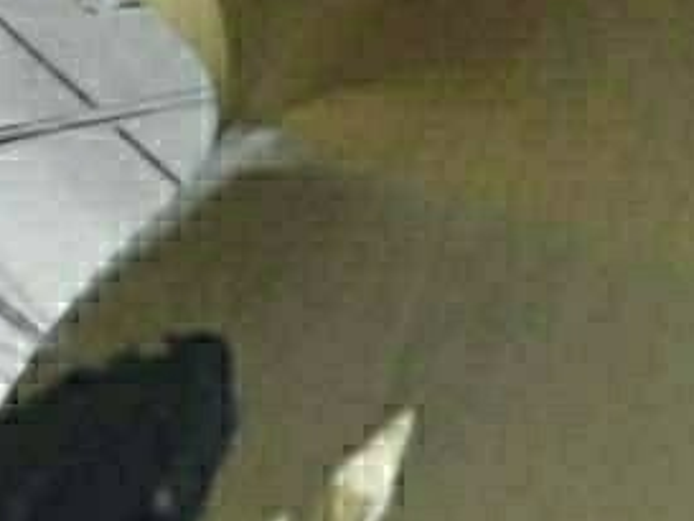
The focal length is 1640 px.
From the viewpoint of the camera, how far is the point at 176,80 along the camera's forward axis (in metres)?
1.152

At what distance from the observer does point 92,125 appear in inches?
47.27

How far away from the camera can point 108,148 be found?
1.205 meters

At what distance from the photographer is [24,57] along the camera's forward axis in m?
1.189

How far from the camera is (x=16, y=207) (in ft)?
4.156

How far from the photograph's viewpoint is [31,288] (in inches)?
51.43

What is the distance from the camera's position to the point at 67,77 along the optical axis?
1.186 metres
